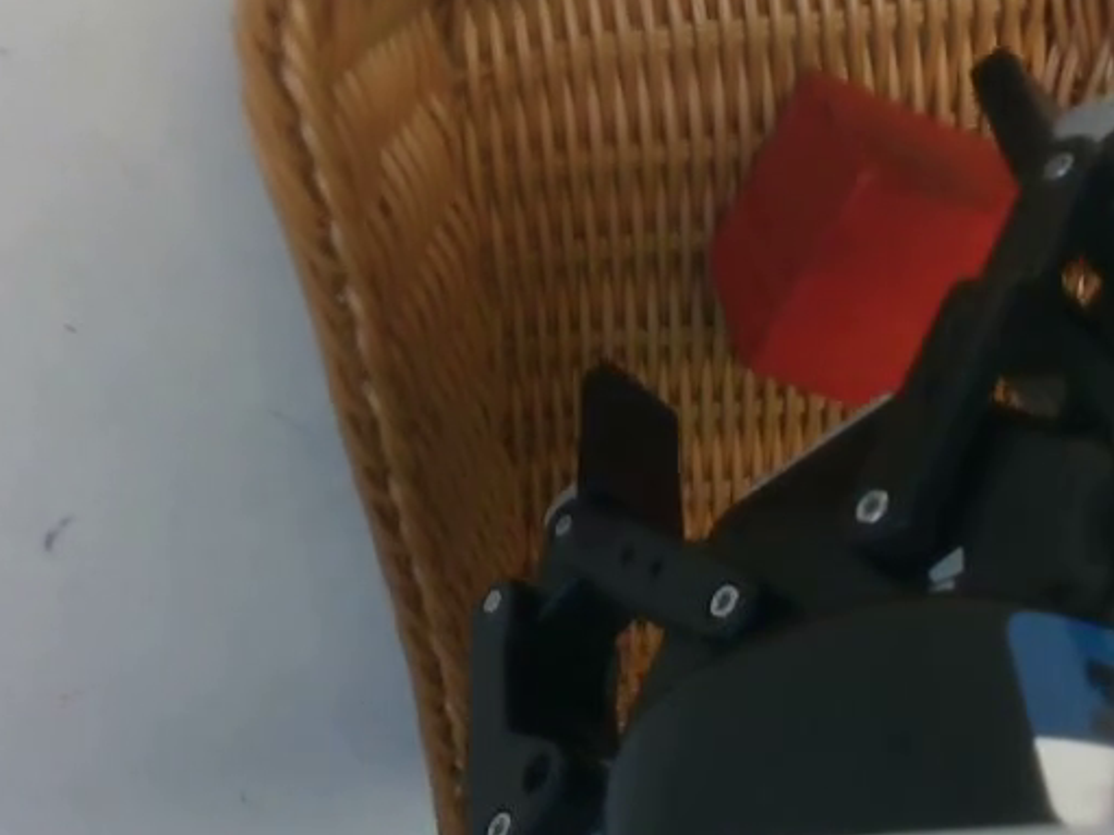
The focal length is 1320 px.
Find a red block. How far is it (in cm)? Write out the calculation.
Pixel: (857, 267)
Edge pixels: (778, 381), (921, 114)
Apparent size = √((921 - 778)² + (381 - 114)²) = 303 px
Actual size ≈ 6.4 cm
Depth = focal length · actual size / apparent size = 1320 · 6.4 / 303 = 27.9 cm
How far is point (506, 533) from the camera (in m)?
0.352
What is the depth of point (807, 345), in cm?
27.7
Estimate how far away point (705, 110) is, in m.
0.289
